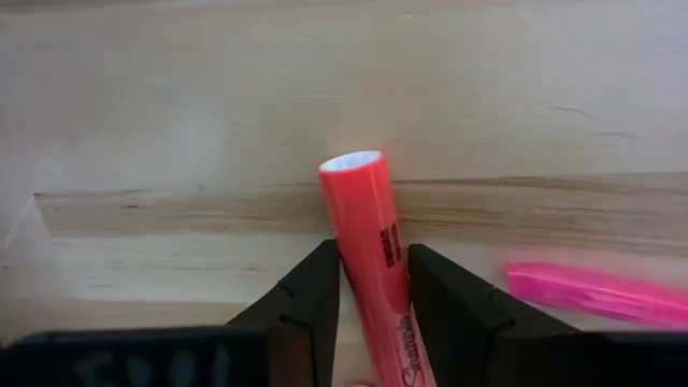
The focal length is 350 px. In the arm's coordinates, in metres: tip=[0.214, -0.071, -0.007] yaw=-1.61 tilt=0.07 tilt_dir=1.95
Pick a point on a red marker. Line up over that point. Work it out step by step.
Red marker: at (366, 230)
Where the gripper would land: (379, 257)
Error right in the picture ≈ -0.004 m
Error up in the picture ≈ 0.016 m
Picture right, in the arm's axes = (cos(yaw), sin(yaw)) = (cos(-1.61), sin(-1.61)) = (-0.039, -0.999)
Picture up, in the arm's axes = (-sin(yaw), cos(yaw)) = (0.999, -0.039)
Move = error right · picture right + error up · picture up = -0.004 · (-0.039, -0.999) + 0.016 · (0.999, -0.039) = (0.016, 0.003) m
Goal = tip + move = (0.214, -0.071) + (0.016, 0.003) = (0.230, -0.068) m
Distance to move = √(0.016² + 0.003²) = 0.016 m
Already lined up (within 0.02 m)? 0.016 < 0.02, so yes
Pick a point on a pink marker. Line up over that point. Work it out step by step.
Pink marker: at (602, 292)
Where the gripper would land: (379, 257)
Error right in the picture ≈ 0.061 m
Error up in the picture ≈ -0.002 m
Picture right, in the arm's axes = (cos(yaw), sin(yaw)) = (cos(-1.61), sin(-1.61)) = (-0.039, -0.999)
Picture up, in the arm's axes = (-sin(yaw), cos(yaw)) = (0.999, -0.039)
Move = error right · picture right + error up · picture up = 0.061 · (-0.039, -0.999) + (-0.002) · (0.999, -0.039) = (-0.004, -0.061) m
Goal = tip + move = (0.214, -0.071) + (-0.004, -0.061) = (0.210, -0.132) m
Distance to move = √((-0.004)² + (-0.061)²) = 0.061 m
Already lined up (within 0.02 m)? 0.061 ≥ 0.02, so no
